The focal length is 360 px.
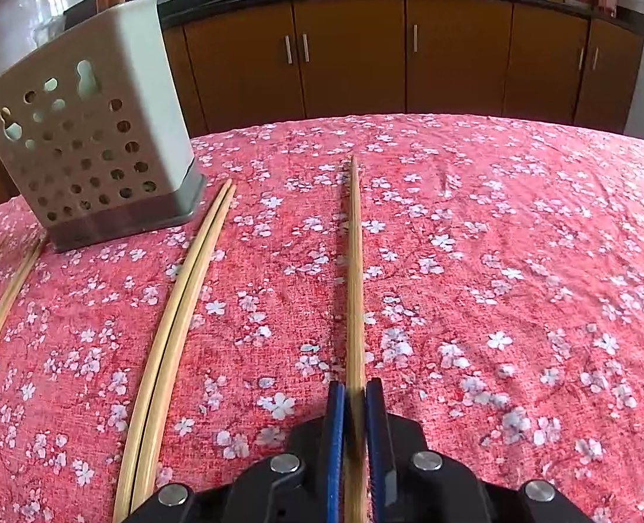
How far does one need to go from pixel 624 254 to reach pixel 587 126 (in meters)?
1.66

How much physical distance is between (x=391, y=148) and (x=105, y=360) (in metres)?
0.23

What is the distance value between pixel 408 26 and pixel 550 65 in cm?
61.7

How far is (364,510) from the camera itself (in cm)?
9.2

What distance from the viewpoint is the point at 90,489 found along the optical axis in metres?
0.10

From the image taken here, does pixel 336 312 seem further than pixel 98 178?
No

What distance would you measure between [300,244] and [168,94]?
0.13 meters

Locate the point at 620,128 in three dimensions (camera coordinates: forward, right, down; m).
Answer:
(1.260, 1.445, -0.723)

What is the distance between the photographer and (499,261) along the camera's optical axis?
168 millimetres

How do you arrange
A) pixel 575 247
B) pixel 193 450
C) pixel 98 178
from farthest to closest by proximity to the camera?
1. pixel 98 178
2. pixel 575 247
3. pixel 193 450

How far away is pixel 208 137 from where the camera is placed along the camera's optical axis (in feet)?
1.05

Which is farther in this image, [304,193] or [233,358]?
[304,193]

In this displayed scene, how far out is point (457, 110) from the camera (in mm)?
1289

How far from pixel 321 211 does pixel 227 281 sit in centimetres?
6.9

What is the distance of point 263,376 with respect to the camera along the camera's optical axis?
0.446 feet

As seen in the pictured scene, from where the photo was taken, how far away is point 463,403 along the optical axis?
0.12 m

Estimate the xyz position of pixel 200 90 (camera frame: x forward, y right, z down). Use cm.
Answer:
(117.4, -44.9, -63.2)

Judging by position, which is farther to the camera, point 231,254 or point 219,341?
point 231,254

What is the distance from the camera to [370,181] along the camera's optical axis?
23.1cm

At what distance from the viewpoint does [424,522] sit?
0.179 feet

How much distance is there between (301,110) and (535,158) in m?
1.16

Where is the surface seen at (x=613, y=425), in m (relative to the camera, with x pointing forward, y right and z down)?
(0.096, 0.112, 0.061)

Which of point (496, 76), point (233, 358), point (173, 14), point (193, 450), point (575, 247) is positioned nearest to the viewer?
point (193, 450)
